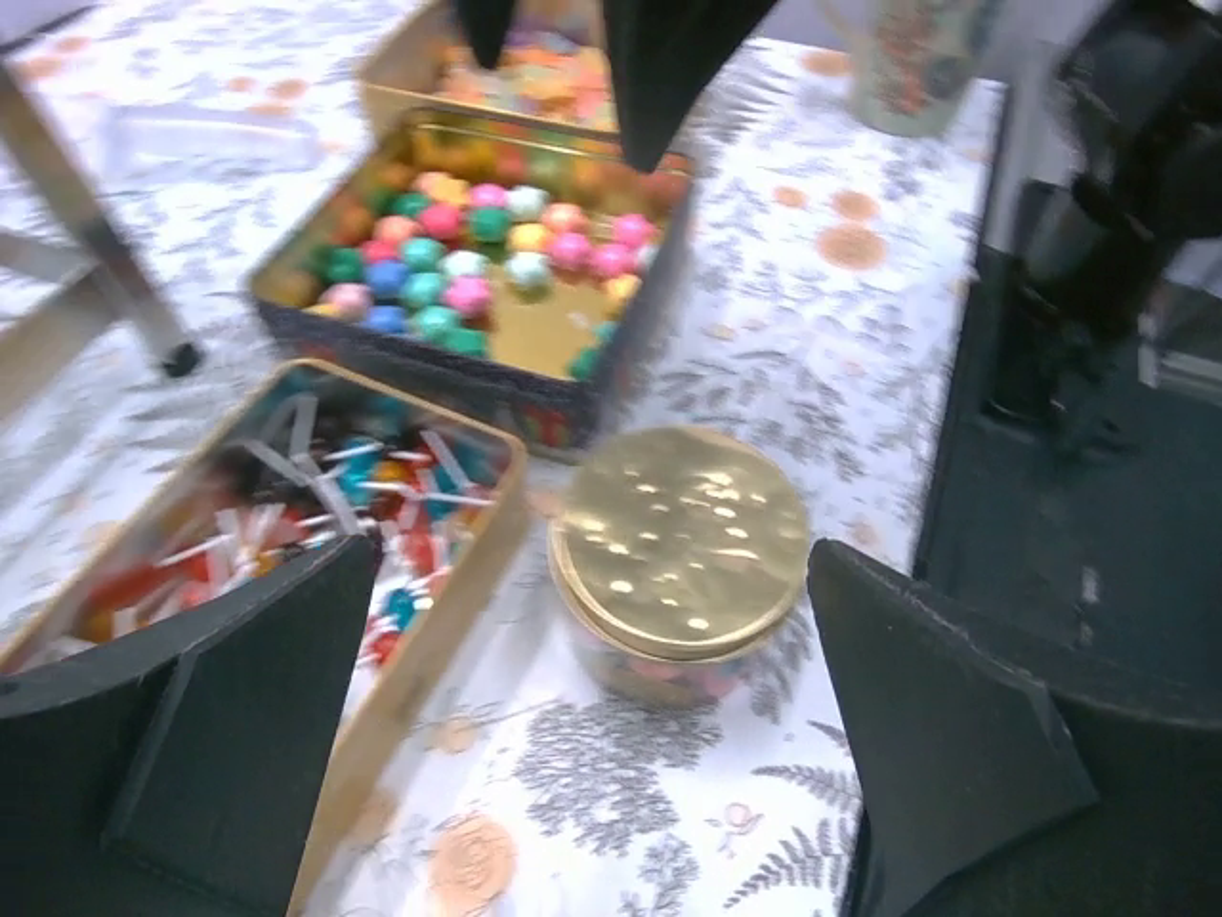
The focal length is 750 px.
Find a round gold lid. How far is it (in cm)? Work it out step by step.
Position in the image: (680, 545)
Endpoints: (567, 491), (795, 595)
Span in the image = sqrt((795 - 567)**2 + (595 - 491)**2) = 251 px
True span ~ 8.0 cm
Distance = focal length * true span / span in the image = 750 * 8.0 / 251 = 23.9 cm
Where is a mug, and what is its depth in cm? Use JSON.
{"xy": [919, 52], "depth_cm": 45.2}
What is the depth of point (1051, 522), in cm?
32.5
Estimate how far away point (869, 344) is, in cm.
39.0
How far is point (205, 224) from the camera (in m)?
0.45
